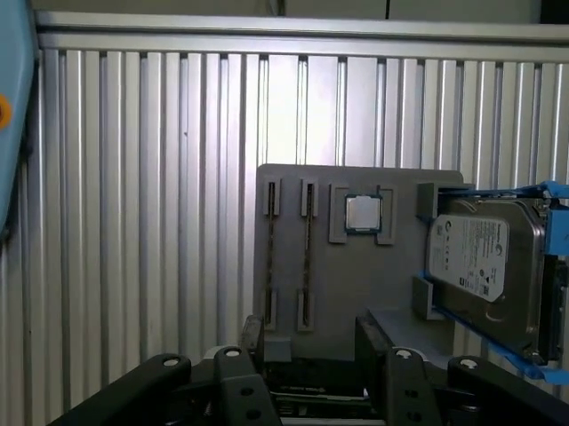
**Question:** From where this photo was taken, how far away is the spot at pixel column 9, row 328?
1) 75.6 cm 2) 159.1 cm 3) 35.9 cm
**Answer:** 3

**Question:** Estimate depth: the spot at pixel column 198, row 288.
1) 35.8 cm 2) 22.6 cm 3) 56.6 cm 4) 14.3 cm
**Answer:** 1

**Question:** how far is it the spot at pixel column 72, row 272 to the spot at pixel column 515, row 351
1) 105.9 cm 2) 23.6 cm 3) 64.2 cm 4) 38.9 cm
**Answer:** 4

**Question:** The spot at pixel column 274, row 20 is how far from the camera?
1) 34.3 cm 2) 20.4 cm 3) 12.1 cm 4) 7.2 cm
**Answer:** 1

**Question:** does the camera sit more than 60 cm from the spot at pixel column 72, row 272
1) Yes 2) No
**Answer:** 2

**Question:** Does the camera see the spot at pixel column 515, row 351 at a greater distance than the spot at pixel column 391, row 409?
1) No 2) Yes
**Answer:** 2

